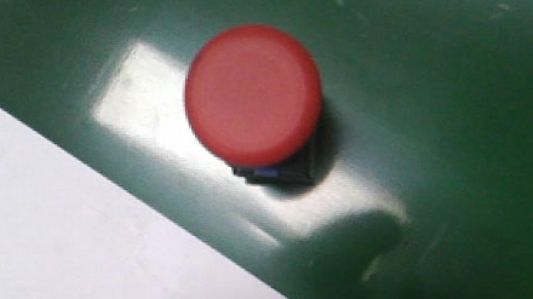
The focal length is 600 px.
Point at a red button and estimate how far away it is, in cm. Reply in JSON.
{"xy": [252, 92], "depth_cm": 16.0}
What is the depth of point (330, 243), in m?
0.234
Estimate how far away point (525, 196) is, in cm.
22.4
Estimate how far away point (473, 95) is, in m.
0.226
